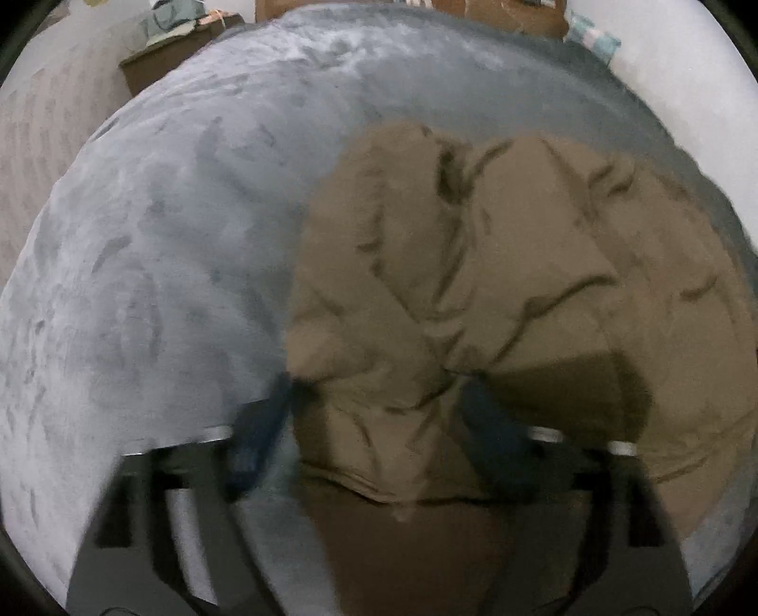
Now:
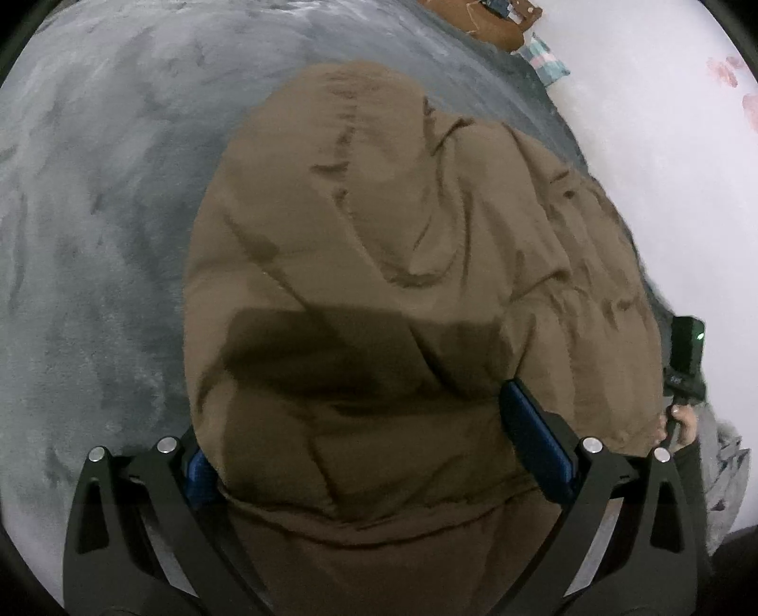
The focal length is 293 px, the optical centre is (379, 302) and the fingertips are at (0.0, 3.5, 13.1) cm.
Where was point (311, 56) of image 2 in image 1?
[369, 110]
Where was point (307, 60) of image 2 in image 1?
[367, 116]
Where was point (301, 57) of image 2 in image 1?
[360, 115]
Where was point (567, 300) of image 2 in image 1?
[610, 302]
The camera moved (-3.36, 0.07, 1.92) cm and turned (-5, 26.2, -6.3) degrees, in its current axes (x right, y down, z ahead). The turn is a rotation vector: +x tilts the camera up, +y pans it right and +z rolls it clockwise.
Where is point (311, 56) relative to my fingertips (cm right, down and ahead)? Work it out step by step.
Match in image 1: (369, 110)
Lens distortion: too large to triangulate
Depth by eye ≈ 18.0 cm
Right of the camera ≈ -5.9 cm
Down from the camera ≈ -21.3 cm
Offset = (right, down, depth) - fingertips = (-5.9, -21.3, 18.0) - (0.0, 3.5, 13.1) = (-5.9, -24.8, 4.9) cm
Between the fingers? no
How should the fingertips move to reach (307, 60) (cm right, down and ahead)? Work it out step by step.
Match in image 1: (367, 116)
Lens distortion: too large to triangulate
Depth by eye ≈ 17.5 cm
Right of the camera ≈ -6.0 cm
Down from the camera ≈ -20.1 cm
Offset = (right, down, depth) - fingertips = (-6.0, -20.1, 17.5) - (0.0, 3.5, 13.1) = (-6.0, -23.6, 4.4) cm
Between the fingers? no
